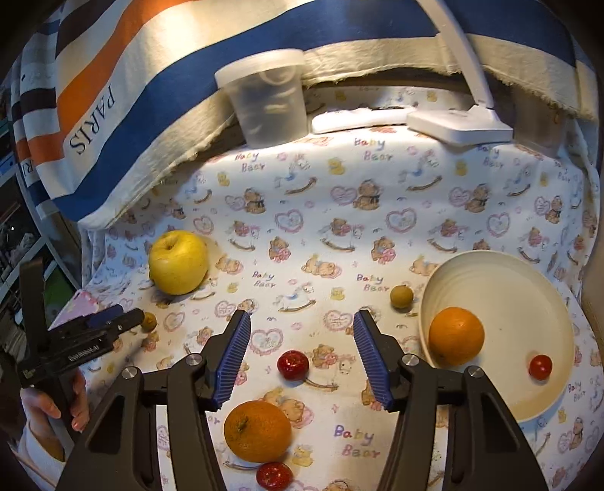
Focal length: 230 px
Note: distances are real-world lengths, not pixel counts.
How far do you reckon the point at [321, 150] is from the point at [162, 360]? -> 28.6 centimeters
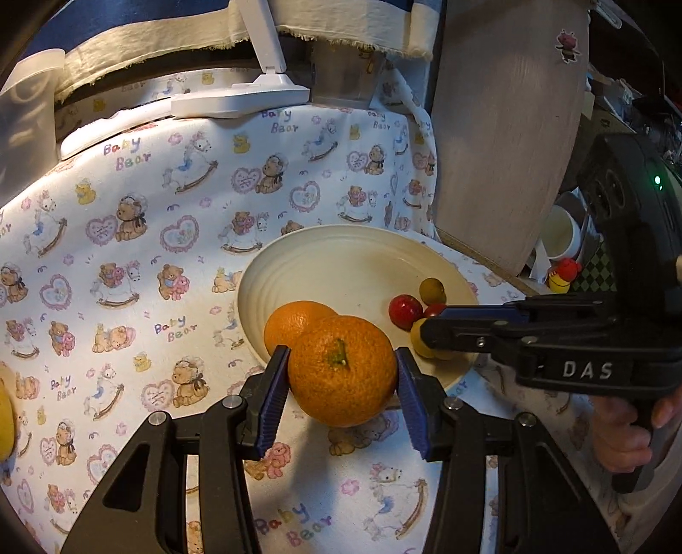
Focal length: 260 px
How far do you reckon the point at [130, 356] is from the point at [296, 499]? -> 16.2 centimeters
